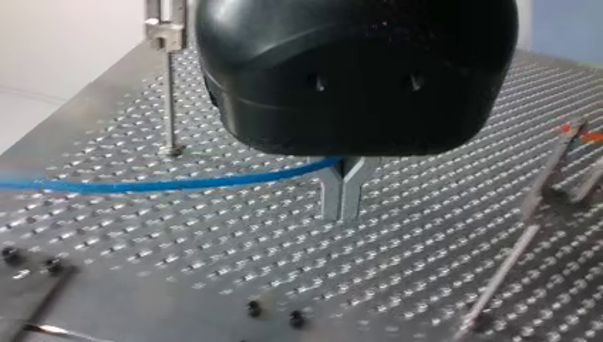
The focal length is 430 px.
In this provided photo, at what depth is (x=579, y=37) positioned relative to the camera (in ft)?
3.306

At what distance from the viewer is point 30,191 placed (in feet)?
1.158

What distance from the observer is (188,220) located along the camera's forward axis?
35.4 centimetres

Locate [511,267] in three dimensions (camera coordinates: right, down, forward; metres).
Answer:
(0.132, 0.055, 0.279)

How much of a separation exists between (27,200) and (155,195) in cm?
9.6

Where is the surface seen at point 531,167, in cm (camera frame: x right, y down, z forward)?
(25.9, -1.5, 49.8)

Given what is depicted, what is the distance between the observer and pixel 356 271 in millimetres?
338

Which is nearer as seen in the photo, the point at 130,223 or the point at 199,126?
the point at 130,223

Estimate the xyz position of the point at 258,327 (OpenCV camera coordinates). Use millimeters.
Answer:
(-31, 97, 288)

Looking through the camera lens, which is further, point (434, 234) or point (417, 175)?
point (417, 175)

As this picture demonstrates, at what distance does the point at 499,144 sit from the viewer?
1.733 ft

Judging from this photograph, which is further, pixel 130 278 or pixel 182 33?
pixel 182 33

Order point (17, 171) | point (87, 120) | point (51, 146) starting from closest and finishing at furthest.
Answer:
1. point (17, 171)
2. point (51, 146)
3. point (87, 120)

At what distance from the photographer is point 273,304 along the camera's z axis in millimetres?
304

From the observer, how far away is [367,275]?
13.43 inches

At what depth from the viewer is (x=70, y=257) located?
0.310 meters

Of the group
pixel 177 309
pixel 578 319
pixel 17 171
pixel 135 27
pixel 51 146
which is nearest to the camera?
pixel 177 309

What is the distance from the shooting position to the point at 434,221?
0.402 metres

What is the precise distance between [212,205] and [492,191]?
285mm

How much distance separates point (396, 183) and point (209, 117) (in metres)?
0.215

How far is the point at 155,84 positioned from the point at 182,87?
31 mm

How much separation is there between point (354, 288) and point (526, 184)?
25.9 centimetres

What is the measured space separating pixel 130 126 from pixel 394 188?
0.276m
